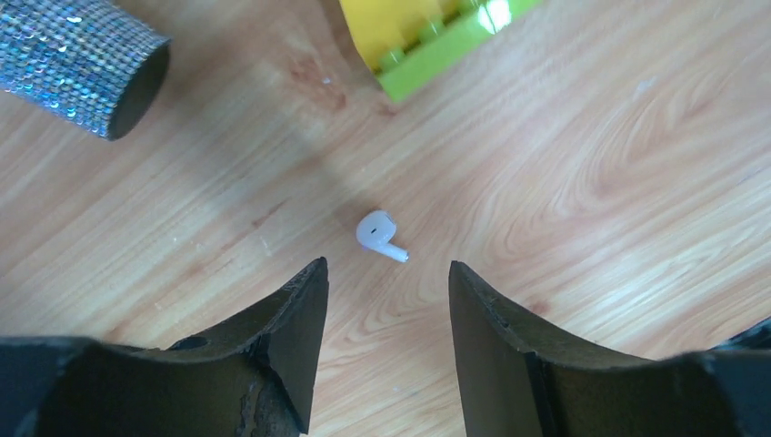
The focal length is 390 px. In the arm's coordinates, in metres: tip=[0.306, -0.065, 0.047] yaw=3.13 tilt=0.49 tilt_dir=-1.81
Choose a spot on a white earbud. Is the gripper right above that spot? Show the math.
White earbud: pixel (375, 229)
Where the gripper would land: (380, 232)
Offset right in the image ~ -0.002 m
Offset up in the image ~ 0.001 m
Image right, in the arm's axes = (cos(yaw), sin(yaw)) = (cos(3.13), sin(3.13)) = (-1.000, 0.012)
Image up, in the arm's axes = (-sin(yaw), cos(yaw)) = (-0.012, -1.000)
Move = offset right * image right + offset up * image up = -0.002 * (-1.000, 0.012) + 0.001 * (-0.012, -1.000) = (0.002, -0.001) m
Goal = tip + move = (0.306, -0.065) + (0.002, -0.001) = (0.308, -0.066) m
Distance to move = sqrt(0.002**2 + (-0.001)**2) = 0.002 m
Lined up (within 0.02 m)? 0.002 < 0.02, so yes
